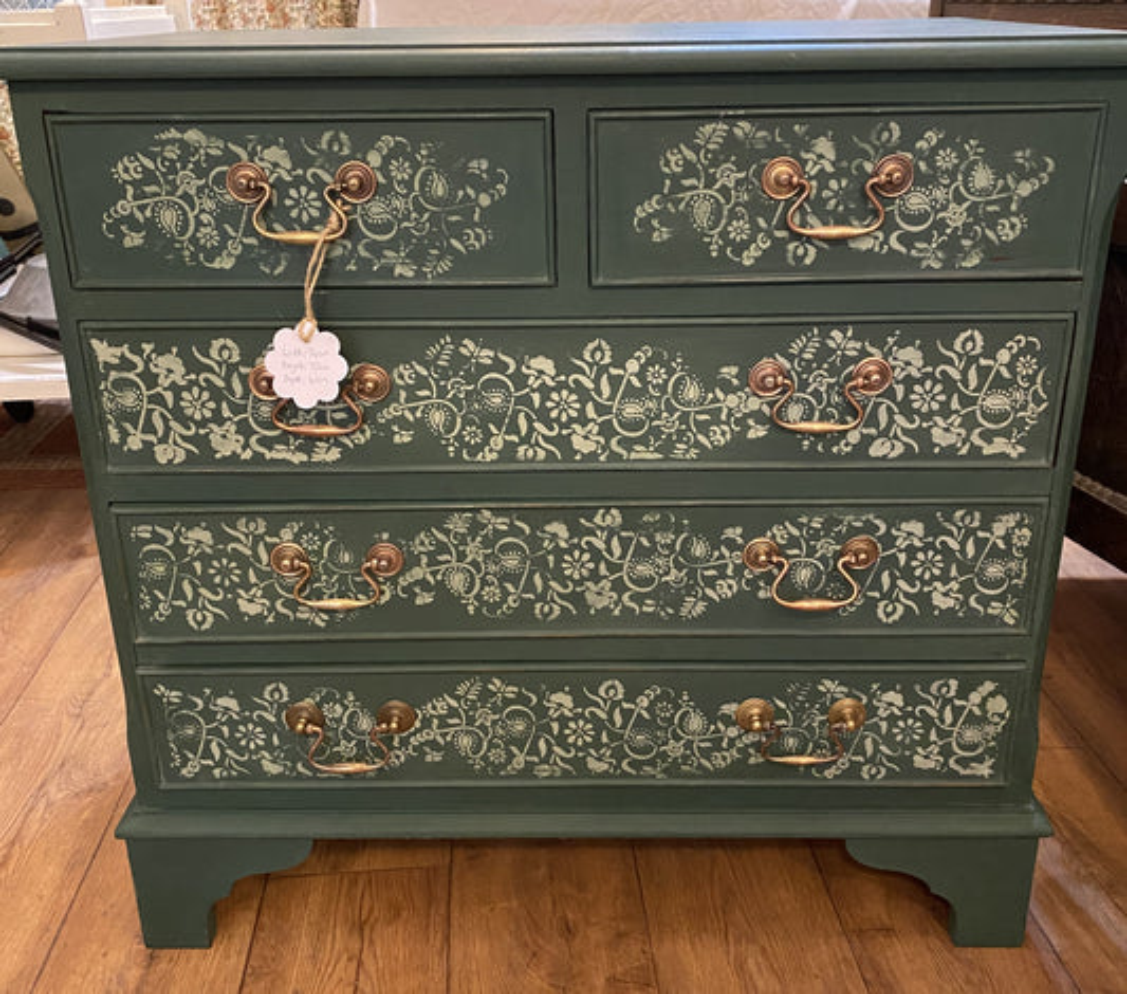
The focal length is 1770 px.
> How much does the brass drawer handle at (335, 197) measure along its longest side? No need to be exact.
0.1 m.
> How long does the wide bottom drawer at (586, 728) measure from end to end?
A: 0.4 m
B: 0.7 m
C: 0.2 m
B
> What's the 3D distance the brass drawer handle at (335, 197) to the wide bottom drawer at (586, 728)?
A: 0.2 m
B: 0.4 m
B
